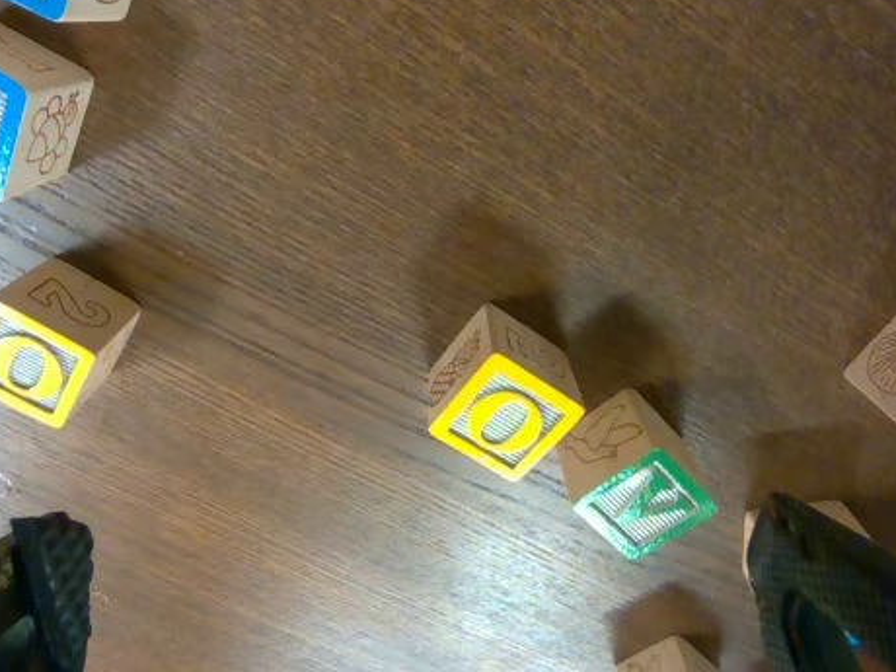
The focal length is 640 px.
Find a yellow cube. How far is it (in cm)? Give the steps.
Location: (55, 324)
Endpoints: (10, 405), (81, 273)
Size in the image = √((81 − 10)² + (405 − 273)²) = 150 px
True size ≈ 4.1 cm
Depth = focal length × true size / size in the image = 640 × 4.1 / 150 = 17.5 cm
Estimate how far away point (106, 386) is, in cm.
20.6
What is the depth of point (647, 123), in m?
0.159
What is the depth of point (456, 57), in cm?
15.5
